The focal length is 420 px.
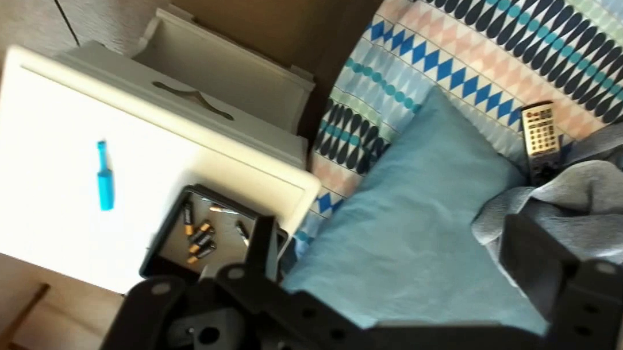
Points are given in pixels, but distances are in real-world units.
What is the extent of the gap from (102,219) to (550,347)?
70.7 cm

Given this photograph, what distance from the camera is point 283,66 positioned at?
3.916ft

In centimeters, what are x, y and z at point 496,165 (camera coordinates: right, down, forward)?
(29.5, -1.5, 67.2)

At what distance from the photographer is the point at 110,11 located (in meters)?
1.189

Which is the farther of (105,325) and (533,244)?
(105,325)

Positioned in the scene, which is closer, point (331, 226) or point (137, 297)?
point (137, 297)

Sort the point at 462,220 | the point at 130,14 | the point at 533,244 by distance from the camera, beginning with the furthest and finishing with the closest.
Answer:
the point at 130,14 > the point at 462,220 > the point at 533,244

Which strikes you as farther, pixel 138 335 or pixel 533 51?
pixel 533 51

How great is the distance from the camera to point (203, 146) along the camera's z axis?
24.25 inches

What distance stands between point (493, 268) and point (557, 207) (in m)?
0.145

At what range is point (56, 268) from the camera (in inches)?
28.27

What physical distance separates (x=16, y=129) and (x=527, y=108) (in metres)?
0.775

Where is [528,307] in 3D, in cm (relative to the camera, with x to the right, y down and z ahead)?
(38.0, 23.2, 73.7)

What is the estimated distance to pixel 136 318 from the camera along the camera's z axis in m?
0.096

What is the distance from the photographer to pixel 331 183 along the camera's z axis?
28.19 inches

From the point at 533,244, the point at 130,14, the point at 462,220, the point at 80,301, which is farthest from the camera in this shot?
the point at 80,301

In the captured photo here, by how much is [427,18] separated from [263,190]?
369mm

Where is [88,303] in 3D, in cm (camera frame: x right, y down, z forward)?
(-82.5, 47.9, 156.2)

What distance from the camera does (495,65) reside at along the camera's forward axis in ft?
2.097

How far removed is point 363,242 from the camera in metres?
0.658

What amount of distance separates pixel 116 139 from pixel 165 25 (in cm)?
63.4

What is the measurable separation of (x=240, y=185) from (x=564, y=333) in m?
0.583

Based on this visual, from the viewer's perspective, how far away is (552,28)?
62.0cm
